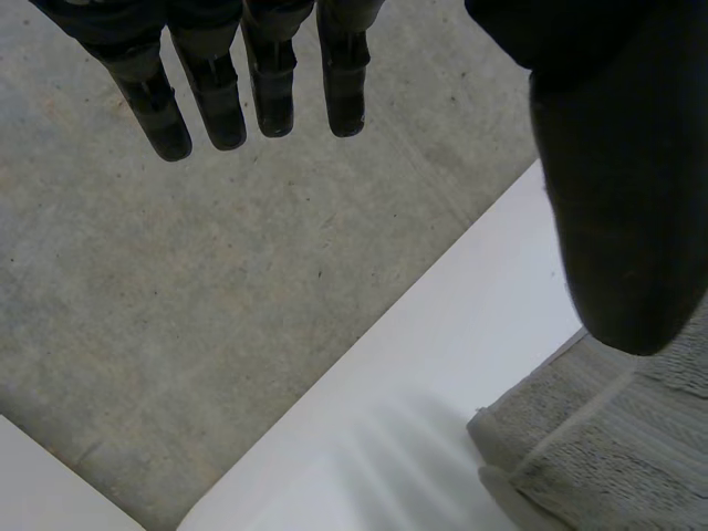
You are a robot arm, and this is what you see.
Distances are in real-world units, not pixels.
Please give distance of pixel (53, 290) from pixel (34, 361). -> 3.2 inches
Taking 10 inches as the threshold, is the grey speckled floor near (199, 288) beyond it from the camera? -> yes
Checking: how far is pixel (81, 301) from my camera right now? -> 19.1 inches
